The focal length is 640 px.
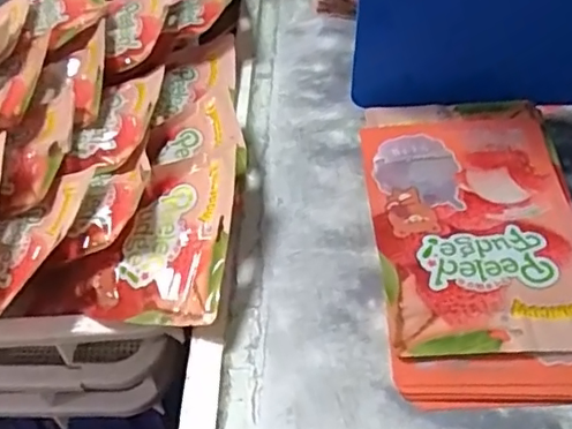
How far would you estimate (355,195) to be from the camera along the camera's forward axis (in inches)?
22.77

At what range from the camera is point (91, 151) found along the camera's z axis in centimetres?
61.4

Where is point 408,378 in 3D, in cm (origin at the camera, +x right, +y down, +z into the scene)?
(8.4, 11.3, 45.1)

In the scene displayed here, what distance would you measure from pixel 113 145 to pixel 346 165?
0.226 m

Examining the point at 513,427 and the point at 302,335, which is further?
the point at 302,335

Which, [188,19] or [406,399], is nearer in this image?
[406,399]

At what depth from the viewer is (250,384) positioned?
45.7cm

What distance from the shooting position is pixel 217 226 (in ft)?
1.658

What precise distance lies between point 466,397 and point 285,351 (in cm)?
12.7

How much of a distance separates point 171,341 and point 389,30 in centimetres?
34.8

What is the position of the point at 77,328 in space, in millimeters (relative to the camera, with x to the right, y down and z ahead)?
(-170, 93, 517)

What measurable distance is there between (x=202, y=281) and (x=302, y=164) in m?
0.168

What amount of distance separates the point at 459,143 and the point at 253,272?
21.3 cm

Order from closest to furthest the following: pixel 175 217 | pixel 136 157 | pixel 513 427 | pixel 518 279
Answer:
pixel 513 427
pixel 518 279
pixel 175 217
pixel 136 157

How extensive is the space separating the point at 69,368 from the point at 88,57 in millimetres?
366

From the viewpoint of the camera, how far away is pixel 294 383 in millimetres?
456

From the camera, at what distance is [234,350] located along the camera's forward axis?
1.551 ft

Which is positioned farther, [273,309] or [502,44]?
[502,44]

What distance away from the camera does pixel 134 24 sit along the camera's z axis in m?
0.721

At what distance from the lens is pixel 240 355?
1.546ft

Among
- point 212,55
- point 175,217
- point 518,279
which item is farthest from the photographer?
point 212,55

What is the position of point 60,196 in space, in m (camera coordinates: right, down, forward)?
(-0.204, -0.016, 0.567)

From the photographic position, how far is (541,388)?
44.8 cm
